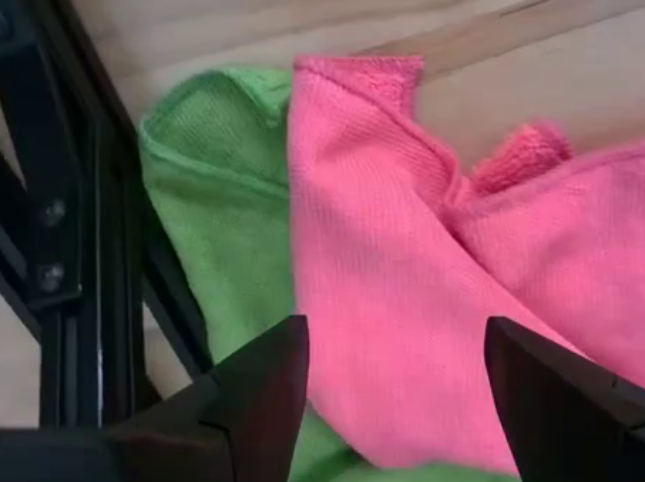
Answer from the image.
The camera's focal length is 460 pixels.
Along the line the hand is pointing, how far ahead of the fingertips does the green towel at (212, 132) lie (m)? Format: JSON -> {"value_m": 0.079}
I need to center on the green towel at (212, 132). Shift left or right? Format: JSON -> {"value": "left"}
